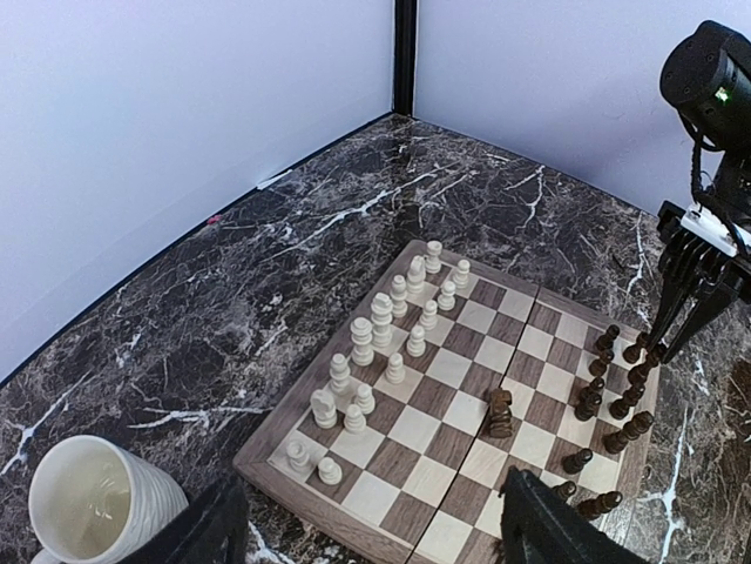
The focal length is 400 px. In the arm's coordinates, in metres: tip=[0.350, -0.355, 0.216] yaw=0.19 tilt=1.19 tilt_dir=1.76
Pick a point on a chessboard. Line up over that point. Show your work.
Chessboard: at (415, 499)
Going straight down, the gripper lands at: (376, 563)
Error right in the picture ≈ 0.028 m
Error up in the picture ≈ 0.043 m
Picture right, in the arm's axes = (cos(yaw), sin(yaw)) = (cos(0.19), sin(0.19)) = (0.982, 0.189)
Picture up, in the arm's axes = (-sin(yaw), cos(yaw)) = (-0.189, 0.982)
Move = error right × picture right + error up × picture up = 0.028 × (0.982, 0.189) + 0.043 × (-0.189, 0.982) = (0.019, 0.048) m
Target = tip + move = (0.350, -0.355) + (0.019, 0.048) = (0.369, -0.307) m
Length of the move = √(0.019² + 0.048²) = 0.052 m
Lined up before the move (within 0.02 m)? 0.052 ≥ 0.02, so no
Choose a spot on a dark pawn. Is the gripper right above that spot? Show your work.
Dark pawn: at (572, 463)
Going straight down, the gripper lands at: (376, 563)
Error right in the picture ≈ 0.145 m
Error up in the picture ≈ 0.055 m
Picture right, in the arm's axes = (cos(yaw), sin(yaw)) = (cos(0.19), sin(0.19)) = (0.982, 0.189)
Picture up, in the arm's axes = (-sin(yaw), cos(yaw)) = (-0.189, 0.982)
Move = error right × picture right + error up × picture up = 0.145 × (0.982, 0.189) + 0.055 × (-0.189, 0.982) = (0.132, 0.081) m
Target = tip + move = (0.350, -0.355) + (0.132, 0.081) = (0.482, -0.274) m
Length of the move = √(0.132² + 0.081²) = 0.155 m
Lined up (within 0.02 m)? 0.155 ≥ 0.02, so no
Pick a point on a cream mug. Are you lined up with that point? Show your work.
Cream mug: at (100, 499)
Going straight down, the gripper lands at: (376, 563)
Error right in the picture ≈ -0.218 m
Error up in the picture ≈ 0.021 m
Picture right, in the arm's axes = (cos(yaw), sin(yaw)) = (cos(0.19), sin(0.19)) = (0.982, 0.189)
Picture up, in the arm's axes = (-sin(yaw), cos(yaw)) = (-0.189, 0.982)
Move = error right × picture right + error up × picture up = -0.218 × (0.982, 0.189) + 0.021 × (-0.189, 0.982) = (-0.218, -0.021) m
Target = tip + move = (0.350, -0.355) + (-0.218, -0.021) = (0.132, -0.376) m
Length of the move = √((-0.218)² + (-0.021)²) = 0.219 m
Lined up (within 0.02 m)? 0.219 ≥ 0.02, so no
